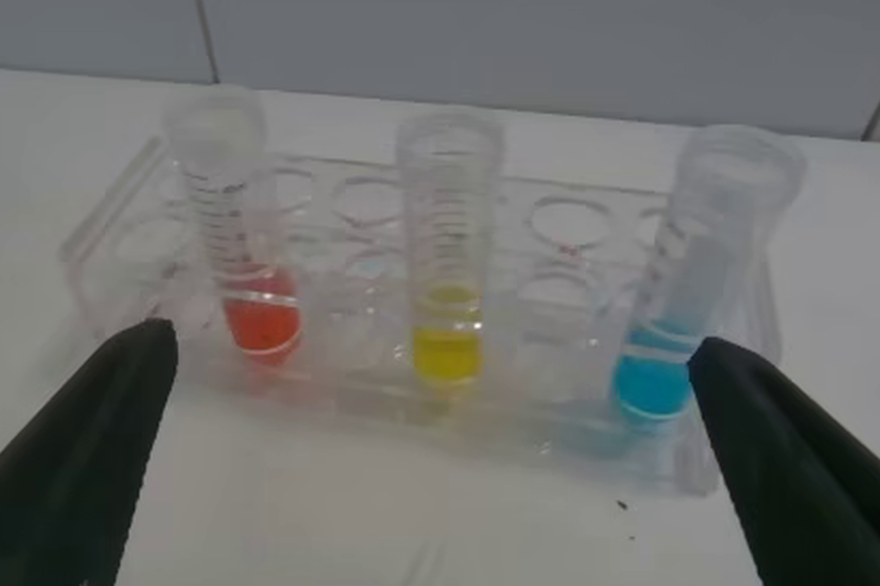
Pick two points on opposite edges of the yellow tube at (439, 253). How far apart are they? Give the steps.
True size ≈ 2.8 cm
Edge pixels: (406, 253), (490, 253)
Size in the image = 490 - 406 = 84 px
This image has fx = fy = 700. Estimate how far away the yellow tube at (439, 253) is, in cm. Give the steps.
Distance = focal length × true size / size in the image = 700 × 2.8 / 84 = 23.3 cm
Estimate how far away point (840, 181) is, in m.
0.372
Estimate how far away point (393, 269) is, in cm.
26.3
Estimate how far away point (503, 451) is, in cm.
27.3
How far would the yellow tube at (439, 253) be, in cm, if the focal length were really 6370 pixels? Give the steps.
Distance = focal length × true size / size in the image = 6370 × 2.8 / 84 = 212.3 cm
